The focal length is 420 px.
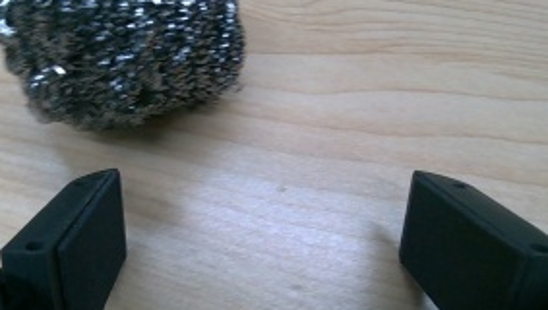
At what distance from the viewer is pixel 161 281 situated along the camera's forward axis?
98 mm

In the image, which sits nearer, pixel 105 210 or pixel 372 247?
pixel 105 210

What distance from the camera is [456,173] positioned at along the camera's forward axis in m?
0.125

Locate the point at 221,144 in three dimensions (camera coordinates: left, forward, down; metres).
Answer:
(0.015, 0.121, -0.003)

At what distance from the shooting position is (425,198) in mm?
87

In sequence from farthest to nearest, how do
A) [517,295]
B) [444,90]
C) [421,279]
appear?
[444,90] → [421,279] → [517,295]

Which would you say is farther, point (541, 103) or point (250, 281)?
point (541, 103)

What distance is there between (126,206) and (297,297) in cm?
5.0

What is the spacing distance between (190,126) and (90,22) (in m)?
0.047

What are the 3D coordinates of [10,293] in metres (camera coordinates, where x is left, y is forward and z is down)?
(0.040, 0.059, 0.021)

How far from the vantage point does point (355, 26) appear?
0.152m

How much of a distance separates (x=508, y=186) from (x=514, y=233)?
0.199 feet

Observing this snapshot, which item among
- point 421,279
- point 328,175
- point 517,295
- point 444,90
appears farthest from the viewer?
point 444,90

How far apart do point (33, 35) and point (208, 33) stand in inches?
1.49

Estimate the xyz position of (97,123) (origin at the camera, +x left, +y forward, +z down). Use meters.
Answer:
(0.043, 0.099, -0.008)

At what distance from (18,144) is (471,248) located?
0.116 meters

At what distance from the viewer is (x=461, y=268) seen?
0.077 m

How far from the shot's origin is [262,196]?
11.4 cm

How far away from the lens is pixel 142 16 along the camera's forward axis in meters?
0.086

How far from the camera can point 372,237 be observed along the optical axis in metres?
0.111

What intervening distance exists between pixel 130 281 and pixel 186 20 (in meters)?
0.063

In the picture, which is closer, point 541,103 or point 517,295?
point 517,295

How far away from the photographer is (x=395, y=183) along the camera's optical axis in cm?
12.0
